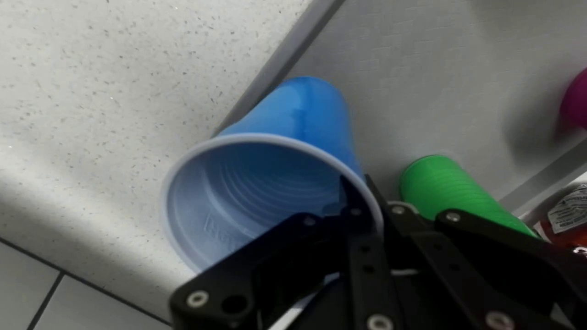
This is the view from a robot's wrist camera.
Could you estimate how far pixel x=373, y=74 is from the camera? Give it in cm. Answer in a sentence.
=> Pixel x=373, y=74 is at a depth of 26 cm.
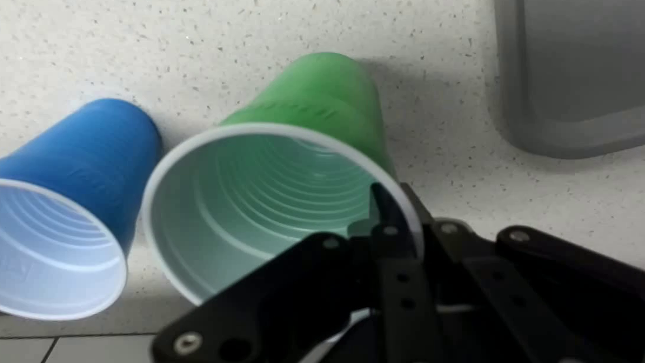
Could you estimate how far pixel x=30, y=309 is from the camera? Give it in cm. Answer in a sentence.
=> Pixel x=30, y=309 is at a depth of 23 cm.
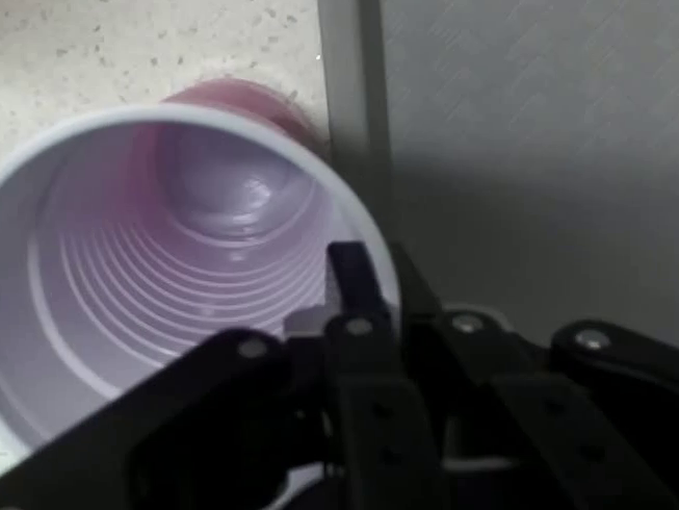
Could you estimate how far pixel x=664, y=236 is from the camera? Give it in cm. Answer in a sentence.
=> Pixel x=664, y=236 is at a depth of 28 cm.
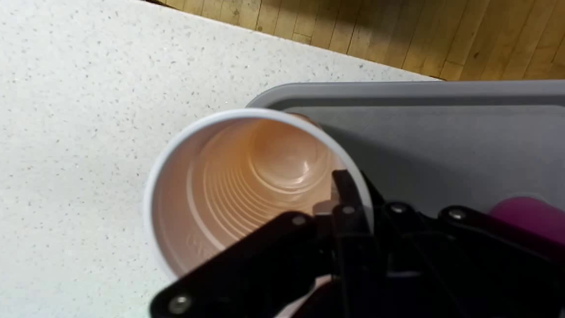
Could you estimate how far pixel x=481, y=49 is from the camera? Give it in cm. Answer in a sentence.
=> Pixel x=481, y=49 is at a depth of 105 cm.
